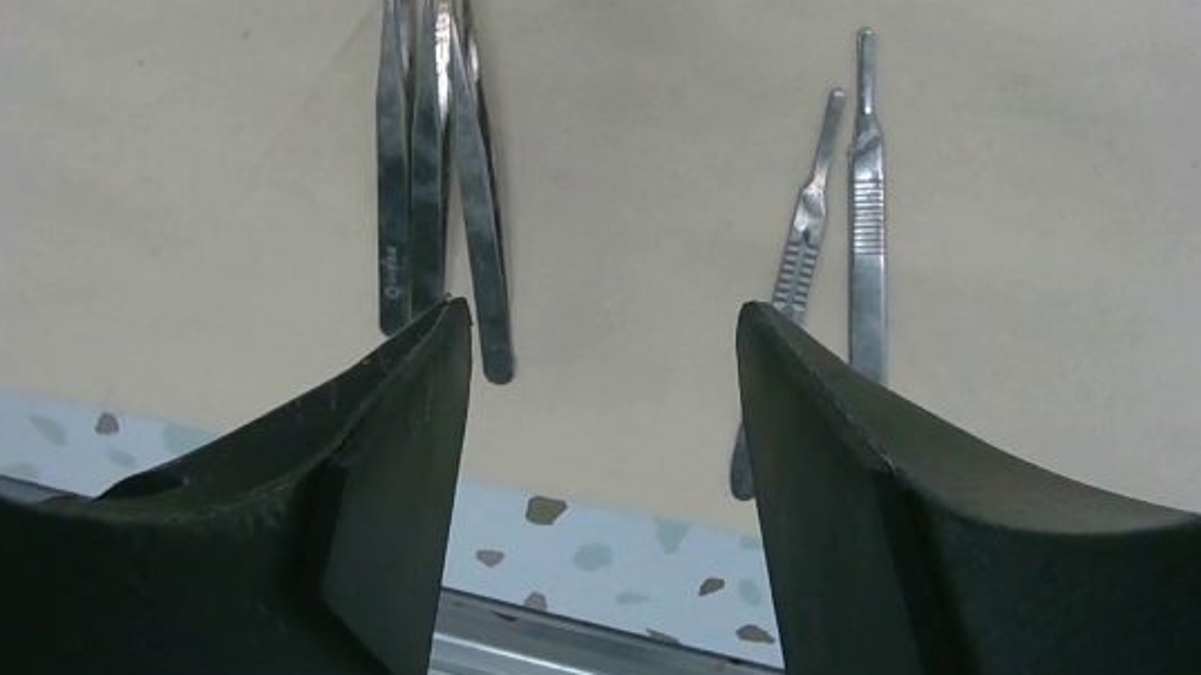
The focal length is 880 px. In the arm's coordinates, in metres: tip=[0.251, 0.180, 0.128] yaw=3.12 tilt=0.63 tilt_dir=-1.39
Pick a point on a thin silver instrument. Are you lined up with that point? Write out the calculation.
Thin silver instrument: at (808, 224)
Where the gripper would land if it went straight down: (664, 178)
Gap right in the picture ~ 0.042 m
Gap up in the picture ~ -0.012 m
Picture right, in the arm's axes = (cos(yaw), sin(yaw)) = (cos(3.12), sin(3.12)) = (-1.000, 0.022)
Picture up, in the arm's axes = (-sin(yaw), cos(yaw)) = (-0.022, -1.000)
Move = gap right * picture right + gap up * picture up = 0.042 * (-1.000, 0.022) + (-0.012) * (-0.022, -1.000) = (-0.042, 0.013) m
Target = tip + move = (0.251, 0.180) + (-0.042, 0.013) = (0.209, 0.193) m
Length of the move = sqrt((-0.042)**2 + 0.013**2) = 0.044 m
Lined up (within 0.02 m)? 0.044 >= 0.02, so no
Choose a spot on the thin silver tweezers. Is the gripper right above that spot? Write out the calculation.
Thin silver tweezers: at (430, 56)
Where the gripper would land if it went straight down: (664, 178)
Gap right in the picture ~ -0.069 m
Gap up in the picture ~ 0.035 m
Picture right, in the arm's axes = (cos(yaw), sin(yaw)) = (cos(3.12), sin(3.12)) = (-1.000, 0.022)
Picture up, in the arm's axes = (-sin(yaw), cos(yaw)) = (-0.022, -1.000)
Move = gap right * picture right + gap up * picture up = -0.069 * (-1.000, 0.022) + 0.035 * (-0.022, -1.000) = (0.068, -0.037) m
Target = tip + move = (0.251, 0.180) + (0.068, -0.037) = (0.319, 0.143) m
Length of the move = sqrt(0.068**2 + (-0.037)**2) = 0.077 m
Lined up (within 0.02 m)? 0.077 >= 0.02, so no
